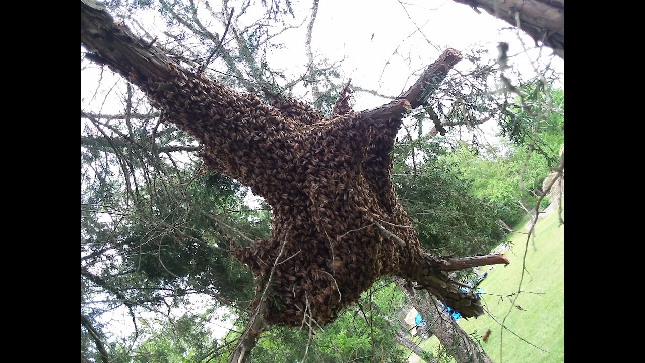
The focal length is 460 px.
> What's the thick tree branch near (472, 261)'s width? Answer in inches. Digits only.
0.7
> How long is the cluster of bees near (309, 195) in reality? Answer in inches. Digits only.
21.1
